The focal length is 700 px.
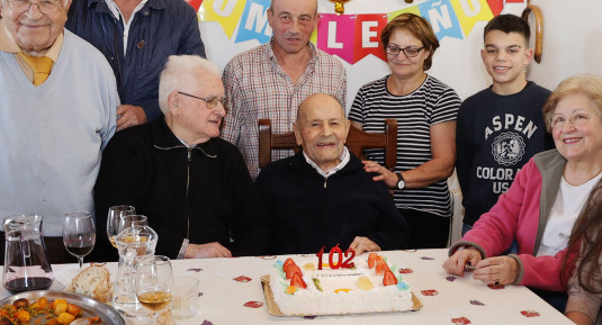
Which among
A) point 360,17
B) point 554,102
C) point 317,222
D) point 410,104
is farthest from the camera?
point 360,17

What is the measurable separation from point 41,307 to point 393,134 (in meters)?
1.77

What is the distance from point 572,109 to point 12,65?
188 cm

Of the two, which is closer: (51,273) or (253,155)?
(51,273)

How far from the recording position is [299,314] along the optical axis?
1.72 m

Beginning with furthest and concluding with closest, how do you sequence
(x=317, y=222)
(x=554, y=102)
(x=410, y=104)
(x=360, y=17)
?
(x=360, y=17), (x=410, y=104), (x=317, y=222), (x=554, y=102)

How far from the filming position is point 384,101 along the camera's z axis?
3325mm

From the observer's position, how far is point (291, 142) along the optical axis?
2.97 meters

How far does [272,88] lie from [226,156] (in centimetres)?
61

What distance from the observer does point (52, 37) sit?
250 centimetres

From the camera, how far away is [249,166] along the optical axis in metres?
3.31

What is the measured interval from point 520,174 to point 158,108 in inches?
61.9

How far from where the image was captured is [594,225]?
199cm

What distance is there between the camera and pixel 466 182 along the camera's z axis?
323 centimetres

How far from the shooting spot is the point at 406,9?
4.06 metres

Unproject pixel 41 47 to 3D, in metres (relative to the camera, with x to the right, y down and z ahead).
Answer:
(-0.89, -0.39, 2.48)

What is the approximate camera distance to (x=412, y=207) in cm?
324

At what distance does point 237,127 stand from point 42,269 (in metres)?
1.57

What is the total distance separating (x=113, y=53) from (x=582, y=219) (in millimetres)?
2092

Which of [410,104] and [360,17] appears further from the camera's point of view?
[360,17]

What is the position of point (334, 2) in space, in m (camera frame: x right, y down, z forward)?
(0.19, -0.91, 3.98)

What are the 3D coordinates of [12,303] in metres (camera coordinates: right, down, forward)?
(-0.67, 0.33, 1.71)

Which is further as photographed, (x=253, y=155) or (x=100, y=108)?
(x=253, y=155)
